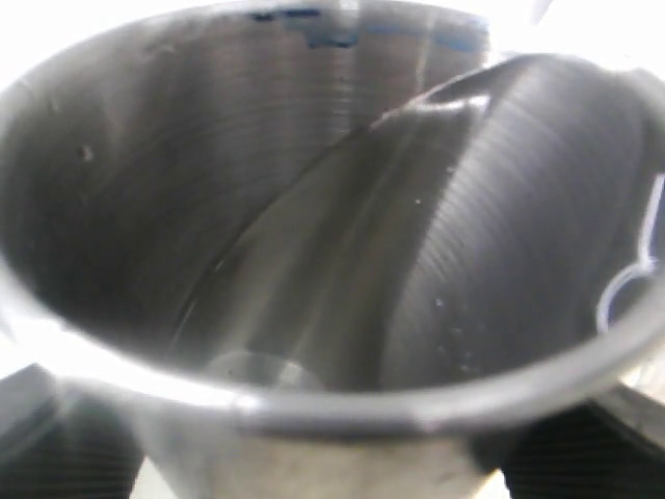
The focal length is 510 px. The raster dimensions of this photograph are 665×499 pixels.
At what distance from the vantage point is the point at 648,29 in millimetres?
366

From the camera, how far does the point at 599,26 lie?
0.405m

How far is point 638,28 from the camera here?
0.373m

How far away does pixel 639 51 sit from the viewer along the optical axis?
1.180 ft

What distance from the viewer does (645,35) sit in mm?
364
